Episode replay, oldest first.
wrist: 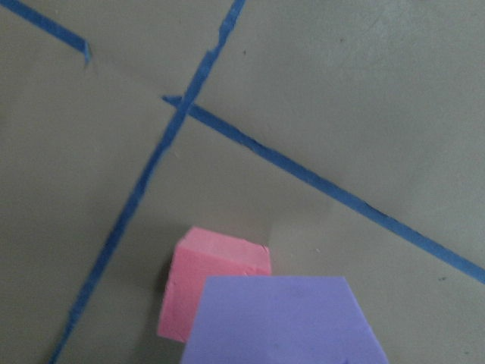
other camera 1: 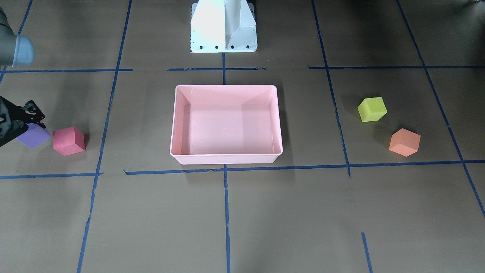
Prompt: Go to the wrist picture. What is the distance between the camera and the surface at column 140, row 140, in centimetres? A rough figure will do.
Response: 27 centimeters

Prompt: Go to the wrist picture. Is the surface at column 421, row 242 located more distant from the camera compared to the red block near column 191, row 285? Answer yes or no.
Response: yes

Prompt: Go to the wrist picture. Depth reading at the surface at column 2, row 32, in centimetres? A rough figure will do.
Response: 27 centimeters

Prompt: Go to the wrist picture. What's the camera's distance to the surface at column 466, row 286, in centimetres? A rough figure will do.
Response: 27 centimeters

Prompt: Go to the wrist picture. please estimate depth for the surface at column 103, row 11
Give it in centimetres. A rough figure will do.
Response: 27 centimeters

